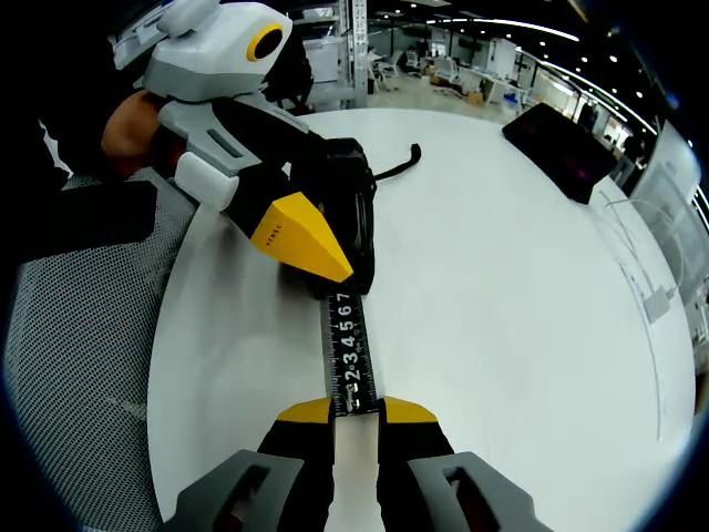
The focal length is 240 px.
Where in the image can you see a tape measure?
(357, 210)
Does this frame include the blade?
yes
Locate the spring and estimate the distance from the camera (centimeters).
I can't see the spring here.
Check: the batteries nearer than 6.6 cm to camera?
I don't see the batteries anywhere in the frame.
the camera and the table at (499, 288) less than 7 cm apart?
no
